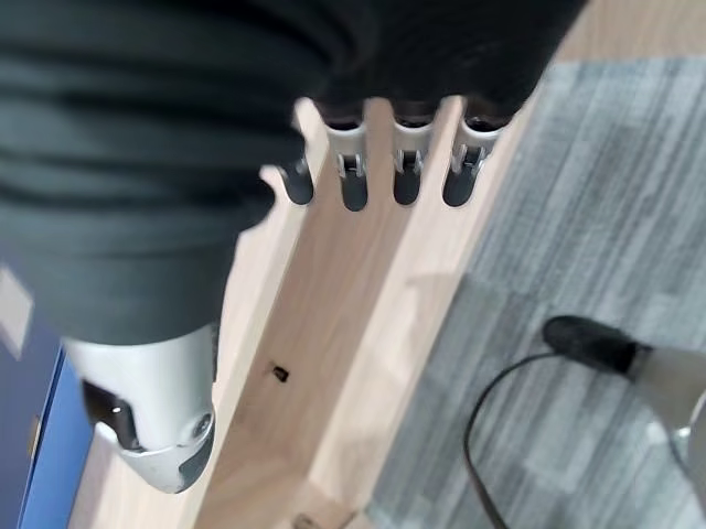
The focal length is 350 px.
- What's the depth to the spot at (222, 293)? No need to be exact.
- 64 millimeters
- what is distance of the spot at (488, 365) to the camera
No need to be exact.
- 576 millimeters
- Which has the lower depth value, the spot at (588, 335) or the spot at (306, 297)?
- the spot at (588, 335)
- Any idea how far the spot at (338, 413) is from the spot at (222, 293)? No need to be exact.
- 600 millimeters
